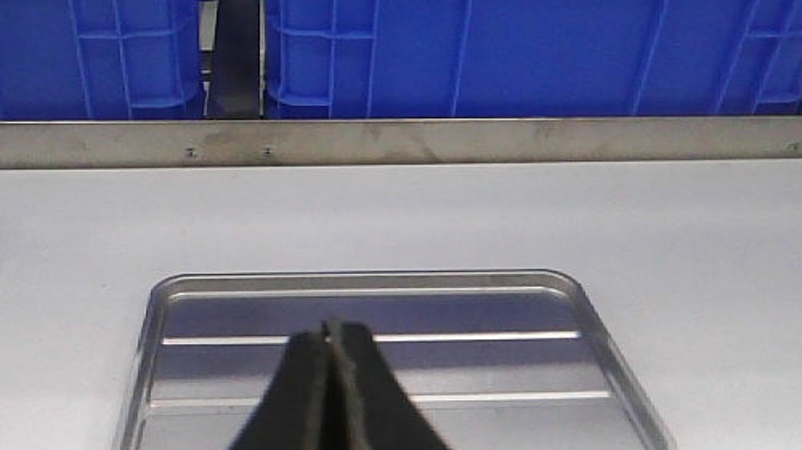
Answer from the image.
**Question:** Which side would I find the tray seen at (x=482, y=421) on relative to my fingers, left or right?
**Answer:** right

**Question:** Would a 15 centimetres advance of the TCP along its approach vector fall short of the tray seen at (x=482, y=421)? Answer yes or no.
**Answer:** yes

